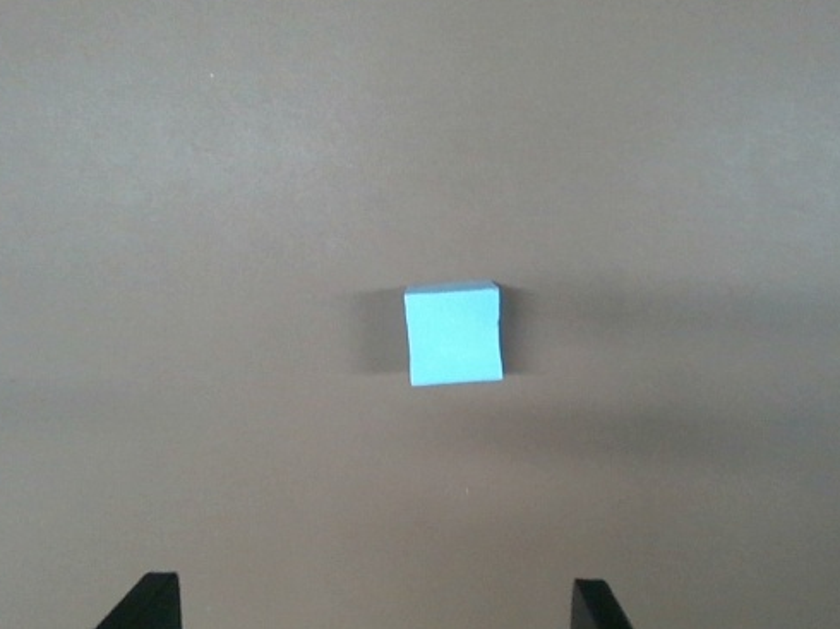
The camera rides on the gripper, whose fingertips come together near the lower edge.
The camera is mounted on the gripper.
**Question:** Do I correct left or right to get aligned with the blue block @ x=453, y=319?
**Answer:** right

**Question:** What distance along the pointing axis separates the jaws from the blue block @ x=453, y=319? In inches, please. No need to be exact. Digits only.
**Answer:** 11

